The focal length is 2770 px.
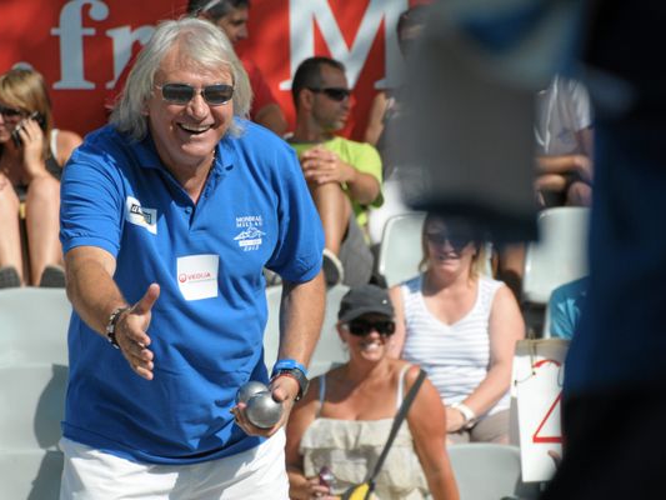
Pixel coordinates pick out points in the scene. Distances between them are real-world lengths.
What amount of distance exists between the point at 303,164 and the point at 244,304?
6534mm

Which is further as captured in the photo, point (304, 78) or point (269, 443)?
point (304, 78)

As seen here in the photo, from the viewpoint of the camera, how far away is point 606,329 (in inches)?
104

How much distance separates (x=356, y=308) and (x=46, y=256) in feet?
8.63

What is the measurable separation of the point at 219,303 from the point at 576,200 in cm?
474

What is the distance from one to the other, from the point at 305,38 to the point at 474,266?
3624 mm

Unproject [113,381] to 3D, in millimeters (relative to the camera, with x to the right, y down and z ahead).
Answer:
(-588, 353, 7422)

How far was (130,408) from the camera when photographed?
7446 millimetres

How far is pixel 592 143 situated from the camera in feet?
8.64

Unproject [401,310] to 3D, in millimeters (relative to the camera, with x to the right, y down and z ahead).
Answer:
(318, 281, 12851)

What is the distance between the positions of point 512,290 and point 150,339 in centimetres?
722

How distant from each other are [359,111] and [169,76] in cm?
882

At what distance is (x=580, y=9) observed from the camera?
2457 millimetres

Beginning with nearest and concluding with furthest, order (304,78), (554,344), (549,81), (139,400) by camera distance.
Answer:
(549,81) → (139,400) → (554,344) → (304,78)

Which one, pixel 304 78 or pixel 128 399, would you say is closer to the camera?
pixel 128 399

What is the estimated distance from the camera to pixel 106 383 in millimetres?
7442

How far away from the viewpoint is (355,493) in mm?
10359

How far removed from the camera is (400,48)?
4.76 m

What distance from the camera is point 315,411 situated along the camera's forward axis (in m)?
11.2

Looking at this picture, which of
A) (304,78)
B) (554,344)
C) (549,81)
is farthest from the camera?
(304,78)

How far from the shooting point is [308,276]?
806 centimetres

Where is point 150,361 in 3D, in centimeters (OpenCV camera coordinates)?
(-42, 26, 641)
